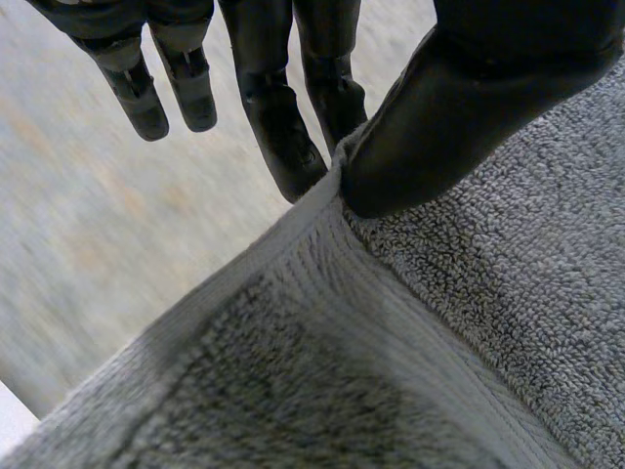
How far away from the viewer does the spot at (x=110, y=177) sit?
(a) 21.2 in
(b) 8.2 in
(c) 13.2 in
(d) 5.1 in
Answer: a
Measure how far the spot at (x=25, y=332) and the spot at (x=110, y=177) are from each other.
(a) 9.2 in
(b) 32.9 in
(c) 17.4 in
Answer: a
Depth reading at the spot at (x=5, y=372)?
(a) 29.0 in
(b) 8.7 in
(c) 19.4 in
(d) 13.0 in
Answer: c
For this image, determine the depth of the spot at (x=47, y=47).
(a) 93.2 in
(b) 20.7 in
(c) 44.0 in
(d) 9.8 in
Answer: b
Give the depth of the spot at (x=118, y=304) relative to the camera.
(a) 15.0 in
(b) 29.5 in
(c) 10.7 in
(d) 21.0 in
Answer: d
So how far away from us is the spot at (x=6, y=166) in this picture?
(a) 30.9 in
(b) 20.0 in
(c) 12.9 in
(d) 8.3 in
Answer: b
